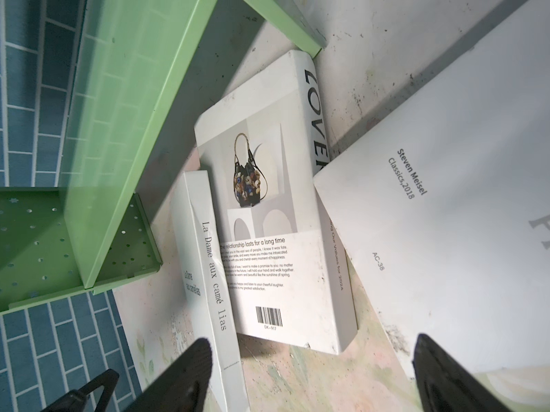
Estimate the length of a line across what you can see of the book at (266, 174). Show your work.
Real size ≈ 26.2 cm
Opposite edges: (251, 78), (294, 344)
Size in pixels = √((294 − 251)² + (344 − 78)²) = 269 px
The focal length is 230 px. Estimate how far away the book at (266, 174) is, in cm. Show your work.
Distance = focal length × real size / size in pixels = 230 × 26.2 / 269 = 22.4 cm
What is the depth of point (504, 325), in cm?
14.3
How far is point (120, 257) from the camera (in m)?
0.461
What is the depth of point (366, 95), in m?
0.217
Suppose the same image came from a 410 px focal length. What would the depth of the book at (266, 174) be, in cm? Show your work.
Distance = focal length × real size / size in pixels = 410 × 26.2 / 269 = 39.9 cm
